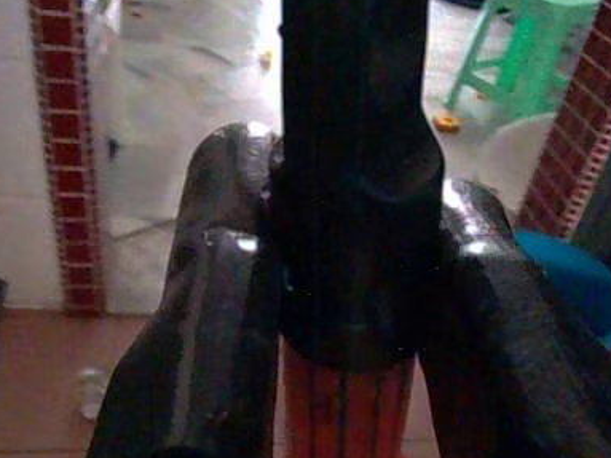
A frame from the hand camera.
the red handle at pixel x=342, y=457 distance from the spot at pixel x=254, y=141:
5.2 cm
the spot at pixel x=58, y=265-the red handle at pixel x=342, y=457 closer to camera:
The red handle at pixel x=342, y=457
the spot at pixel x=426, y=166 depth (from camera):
7.7 cm
